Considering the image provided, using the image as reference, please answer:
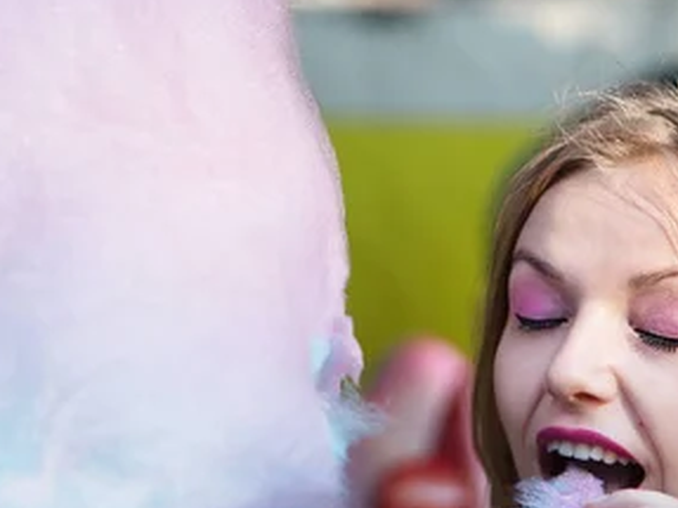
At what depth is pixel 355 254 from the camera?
4.63 m

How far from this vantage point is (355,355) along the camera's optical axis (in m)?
1.19

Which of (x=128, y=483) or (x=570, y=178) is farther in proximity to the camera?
(x=570, y=178)

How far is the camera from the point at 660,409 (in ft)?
3.86

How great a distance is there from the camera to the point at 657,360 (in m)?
1.19

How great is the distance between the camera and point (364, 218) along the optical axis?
4.65m

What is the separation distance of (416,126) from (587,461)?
3564mm

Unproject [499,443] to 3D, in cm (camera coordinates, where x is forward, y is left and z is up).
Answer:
(140, -13, -16)

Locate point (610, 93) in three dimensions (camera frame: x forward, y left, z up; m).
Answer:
(1.39, -0.22, 0.13)

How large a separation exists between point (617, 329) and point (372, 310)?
3.44 meters

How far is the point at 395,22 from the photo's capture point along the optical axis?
15.7 feet

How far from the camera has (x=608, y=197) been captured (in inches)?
49.2

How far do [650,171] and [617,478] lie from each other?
0.76 ft

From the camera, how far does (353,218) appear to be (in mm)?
4675

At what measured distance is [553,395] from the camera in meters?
1.19

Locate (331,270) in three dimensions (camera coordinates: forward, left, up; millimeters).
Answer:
(1171, 5, -11)

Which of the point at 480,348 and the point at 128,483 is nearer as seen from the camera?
the point at 128,483

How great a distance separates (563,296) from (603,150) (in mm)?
127

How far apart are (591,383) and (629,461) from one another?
0.23ft

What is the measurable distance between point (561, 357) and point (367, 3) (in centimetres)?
371
